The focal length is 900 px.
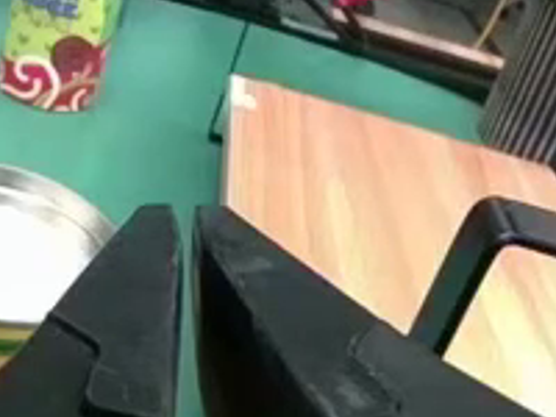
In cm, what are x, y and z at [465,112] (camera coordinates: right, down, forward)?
(14.3, -7.7, 74.2)

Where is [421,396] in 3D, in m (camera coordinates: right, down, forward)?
(0.010, 0.013, 0.068)

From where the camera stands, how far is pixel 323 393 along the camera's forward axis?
0.07 metres

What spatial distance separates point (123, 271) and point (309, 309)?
0.059ft

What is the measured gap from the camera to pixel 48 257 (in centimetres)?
23.3

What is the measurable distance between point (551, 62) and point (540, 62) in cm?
1.1

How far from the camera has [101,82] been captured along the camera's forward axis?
52.8 centimetres

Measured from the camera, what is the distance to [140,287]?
83 mm

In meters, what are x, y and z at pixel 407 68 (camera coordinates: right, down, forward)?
(0.104, -0.117, 0.776)

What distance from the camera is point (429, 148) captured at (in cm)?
52.9

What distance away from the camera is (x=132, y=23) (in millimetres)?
673

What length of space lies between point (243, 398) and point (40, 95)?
44.5 cm

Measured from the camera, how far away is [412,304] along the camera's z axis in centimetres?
37.8

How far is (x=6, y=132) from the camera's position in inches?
18.47

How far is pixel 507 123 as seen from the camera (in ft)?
2.23
